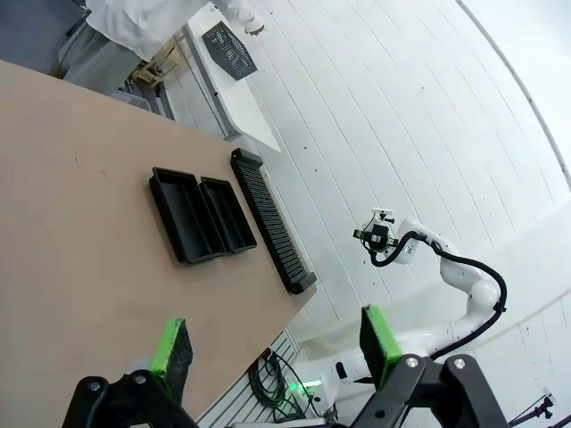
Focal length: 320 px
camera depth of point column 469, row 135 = 183.7 centimeters.
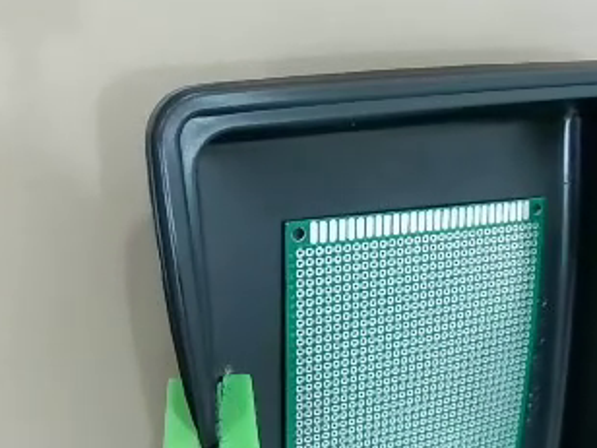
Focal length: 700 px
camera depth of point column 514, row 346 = 18.9 centimeters.
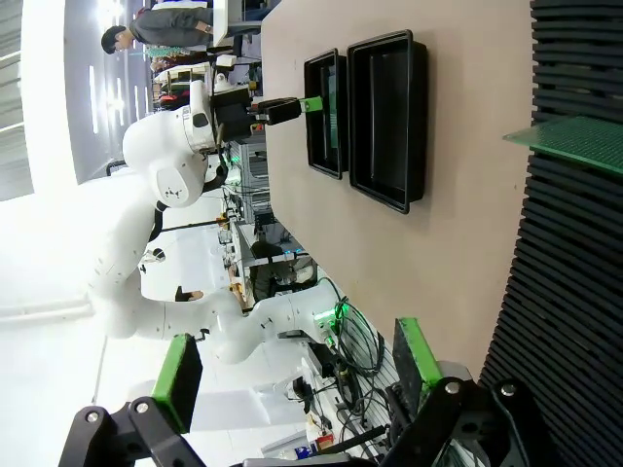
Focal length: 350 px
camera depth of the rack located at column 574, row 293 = 19.0 centimeters.
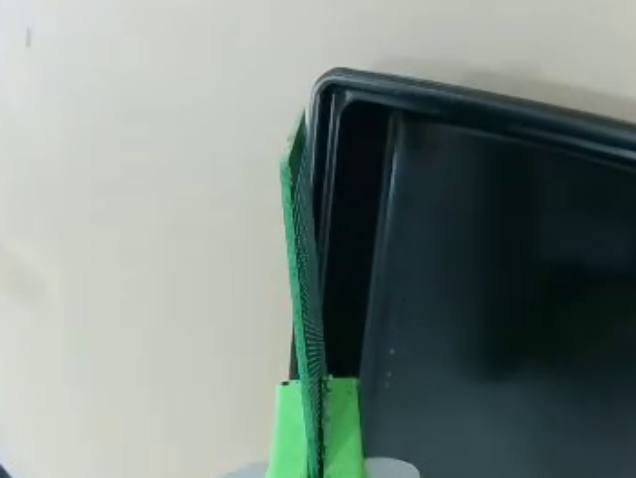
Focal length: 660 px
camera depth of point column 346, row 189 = 21.0 centimeters.
